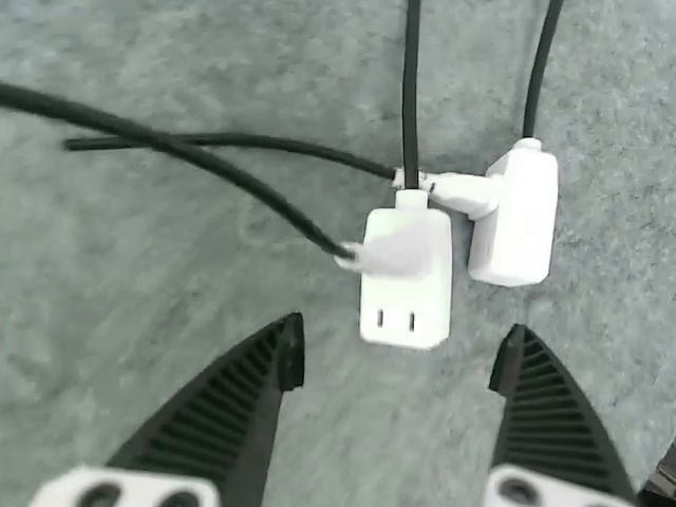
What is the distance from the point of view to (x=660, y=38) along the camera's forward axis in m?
0.212

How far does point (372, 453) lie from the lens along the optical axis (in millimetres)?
191

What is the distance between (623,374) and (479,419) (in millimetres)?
65

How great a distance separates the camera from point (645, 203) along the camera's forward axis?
0.680 ft

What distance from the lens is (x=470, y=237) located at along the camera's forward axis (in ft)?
0.648

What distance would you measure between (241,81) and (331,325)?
10.5 cm

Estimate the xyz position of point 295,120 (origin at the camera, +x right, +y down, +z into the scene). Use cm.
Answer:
(-1.5, -5.2, 19.5)

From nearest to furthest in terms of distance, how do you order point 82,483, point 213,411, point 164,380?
point 82,483 < point 213,411 < point 164,380

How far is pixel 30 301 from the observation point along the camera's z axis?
0.181m

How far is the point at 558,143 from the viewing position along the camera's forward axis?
205 mm

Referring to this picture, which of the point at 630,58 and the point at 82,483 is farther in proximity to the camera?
the point at 630,58

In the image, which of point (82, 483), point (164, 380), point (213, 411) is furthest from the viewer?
point (164, 380)

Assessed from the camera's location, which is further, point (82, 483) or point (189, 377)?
point (189, 377)

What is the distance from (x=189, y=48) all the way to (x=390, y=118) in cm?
8.5

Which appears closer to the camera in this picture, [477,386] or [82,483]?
[82,483]

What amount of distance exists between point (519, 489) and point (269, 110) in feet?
0.529

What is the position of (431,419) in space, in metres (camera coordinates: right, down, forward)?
(0.040, 0.069, 0.194)

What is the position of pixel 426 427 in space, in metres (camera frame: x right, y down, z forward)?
(0.037, 0.072, 0.193)

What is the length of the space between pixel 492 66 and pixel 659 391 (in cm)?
15.5

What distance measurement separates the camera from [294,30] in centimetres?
19.7

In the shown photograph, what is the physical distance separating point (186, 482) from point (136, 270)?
12.6cm

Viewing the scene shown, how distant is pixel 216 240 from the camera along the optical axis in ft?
0.621

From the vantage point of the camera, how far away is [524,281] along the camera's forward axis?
175 millimetres
